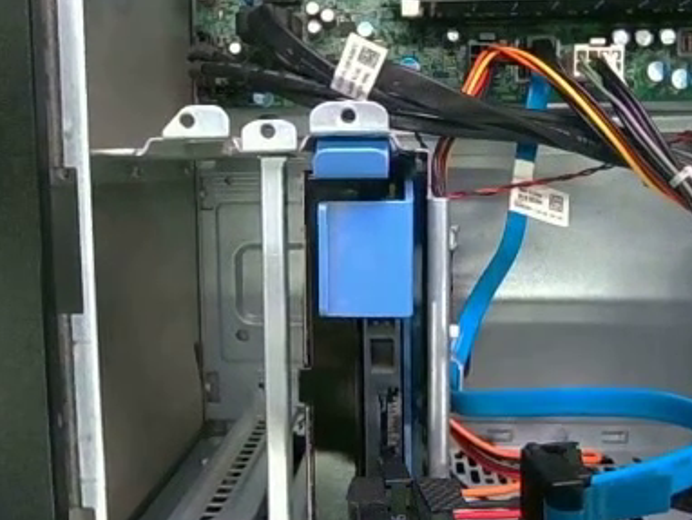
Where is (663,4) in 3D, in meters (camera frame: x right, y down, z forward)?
(0.122, -0.098, 0.269)

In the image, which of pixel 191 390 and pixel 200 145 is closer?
pixel 200 145

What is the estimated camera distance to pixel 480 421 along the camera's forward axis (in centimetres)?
31.4

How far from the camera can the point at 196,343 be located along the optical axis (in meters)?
0.31

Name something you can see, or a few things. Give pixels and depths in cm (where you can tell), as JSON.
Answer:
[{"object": "metal drive cage", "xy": [272, 336], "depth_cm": 16.8}, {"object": "disk", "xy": [366, 254], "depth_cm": 16.1}, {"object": "blue ribbon cable", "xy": [653, 486]}]

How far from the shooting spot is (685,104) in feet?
0.93

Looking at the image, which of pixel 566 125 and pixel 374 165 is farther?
pixel 566 125

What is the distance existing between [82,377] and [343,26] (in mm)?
186

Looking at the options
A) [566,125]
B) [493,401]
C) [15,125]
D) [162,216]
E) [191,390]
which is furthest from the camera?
[191,390]

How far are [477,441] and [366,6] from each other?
0.17 metres

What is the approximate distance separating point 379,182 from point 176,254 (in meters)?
0.15

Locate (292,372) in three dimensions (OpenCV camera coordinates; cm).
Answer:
(-1.4, 2.9, 18.8)

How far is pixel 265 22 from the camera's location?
0.802 ft

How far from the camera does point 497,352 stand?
322 millimetres

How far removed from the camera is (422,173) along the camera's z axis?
16.9 centimetres

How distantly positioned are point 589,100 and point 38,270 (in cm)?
18.0

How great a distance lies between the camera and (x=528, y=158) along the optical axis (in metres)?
0.25

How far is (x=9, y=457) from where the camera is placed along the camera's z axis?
0.16m
